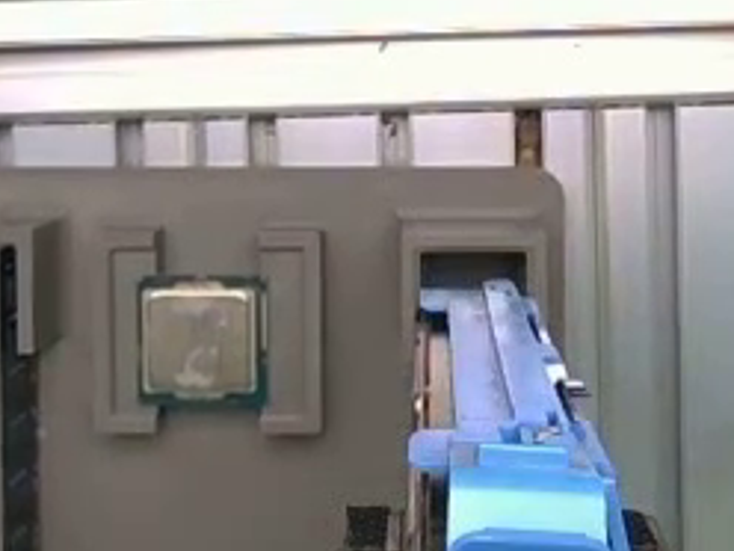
nearer the camera, the grey holder tray or the disk	The disk.
camera depth of the processor chip	13.1 inches.
estimated width of the processor chip	1.4 inches.
the processor chip at [202, 342] distance from the grey holder tray at [297, 505]	2.3 inches.
